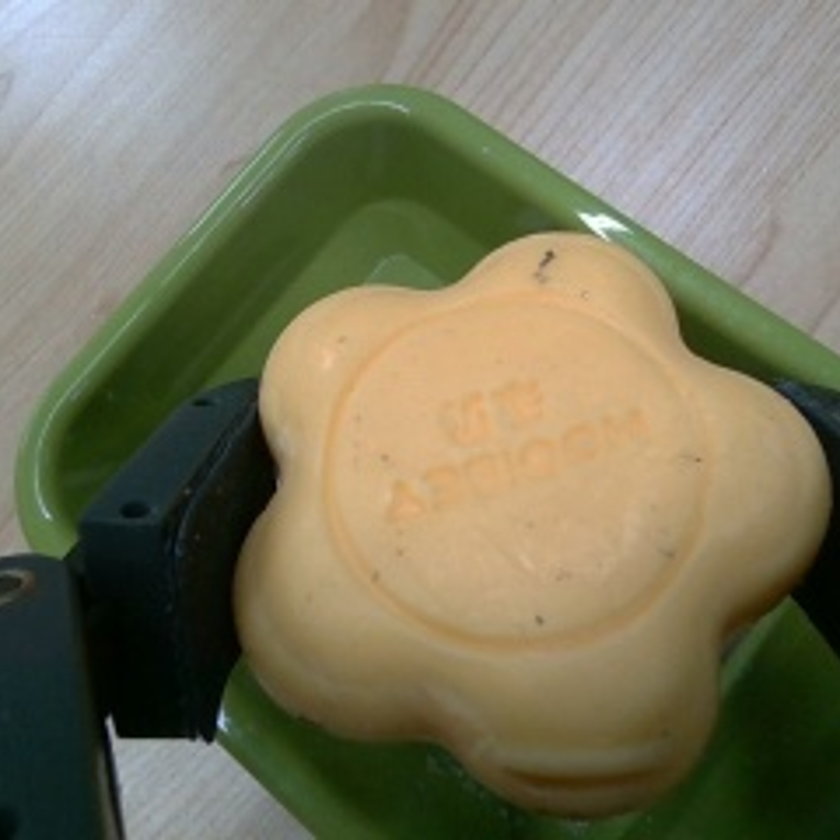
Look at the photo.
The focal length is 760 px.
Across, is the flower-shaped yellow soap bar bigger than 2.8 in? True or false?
false
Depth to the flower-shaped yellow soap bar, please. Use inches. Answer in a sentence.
It's roughly 2.2 in from the lens.
